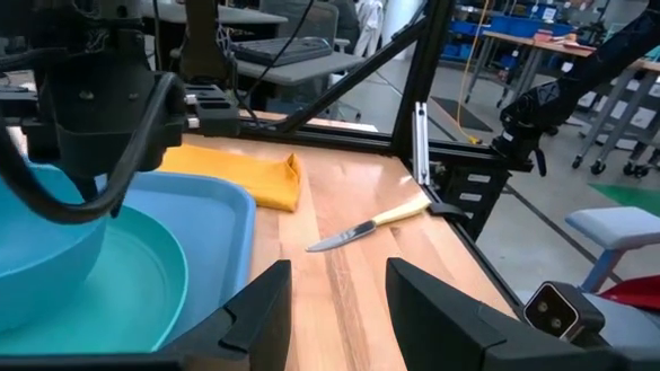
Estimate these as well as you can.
| the tray seen at (202, 206) approach depth from the gripper tips | 31.1 centimetres |
| the tray seen at (202, 206) offset from gripper (L/R) | left 13.0 centimetres |
| wrist cam up-down from the gripper's centerline to the bowl seen at (19, 289) | down 6.3 centimetres |
| the bowl seen at (19, 289) lateral displacement from the gripper axis | left 17.7 centimetres |
| forward distance from the gripper tips along the approach axis to the bowl seen at (19, 289) | 8.6 centimetres |
